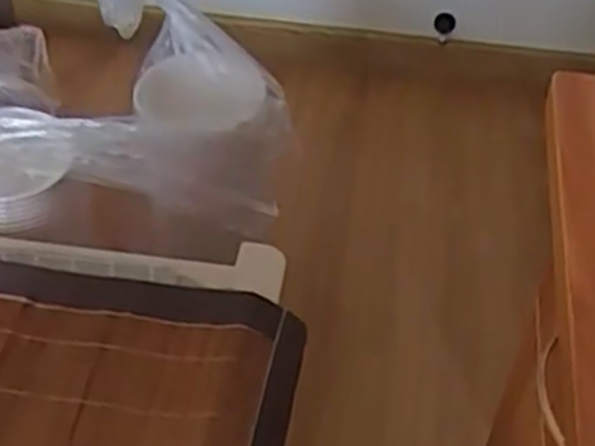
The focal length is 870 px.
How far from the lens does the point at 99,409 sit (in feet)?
2.526

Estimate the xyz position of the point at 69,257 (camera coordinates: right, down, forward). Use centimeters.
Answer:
(-23.6, 3.6, 90.9)

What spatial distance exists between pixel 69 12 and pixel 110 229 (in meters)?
0.884

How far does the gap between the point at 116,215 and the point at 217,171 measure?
17.9cm

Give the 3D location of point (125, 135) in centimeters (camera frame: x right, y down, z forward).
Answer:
(-19.5, -9.8, 100.2)

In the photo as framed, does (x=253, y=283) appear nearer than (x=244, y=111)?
Yes

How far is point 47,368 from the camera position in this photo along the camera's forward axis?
79.8 centimetres

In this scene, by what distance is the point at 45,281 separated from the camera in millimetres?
867

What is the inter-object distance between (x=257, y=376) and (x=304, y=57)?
117.8cm

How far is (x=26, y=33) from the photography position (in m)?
1.200

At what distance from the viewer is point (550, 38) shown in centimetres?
163.2

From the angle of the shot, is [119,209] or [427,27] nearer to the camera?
[119,209]

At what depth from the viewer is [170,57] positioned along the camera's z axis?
1148 millimetres

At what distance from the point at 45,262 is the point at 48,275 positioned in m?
0.033

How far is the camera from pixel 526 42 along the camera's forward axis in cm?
166.1

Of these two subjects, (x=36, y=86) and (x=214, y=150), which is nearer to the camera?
(x=214, y=150)

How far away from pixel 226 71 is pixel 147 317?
1.323ft

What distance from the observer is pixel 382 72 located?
179.0cm

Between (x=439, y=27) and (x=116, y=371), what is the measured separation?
1161 mm

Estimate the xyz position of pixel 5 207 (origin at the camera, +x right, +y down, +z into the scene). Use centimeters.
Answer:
(-32.3, -1.6, 97.6)

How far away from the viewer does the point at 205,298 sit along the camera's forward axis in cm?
85.0

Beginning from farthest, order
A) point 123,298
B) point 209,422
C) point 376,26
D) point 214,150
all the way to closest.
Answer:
point 376,26 > point 214,150 > point 123,298 > point 209,422

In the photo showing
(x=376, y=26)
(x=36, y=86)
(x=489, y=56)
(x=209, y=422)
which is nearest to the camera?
(x=209, y=422)
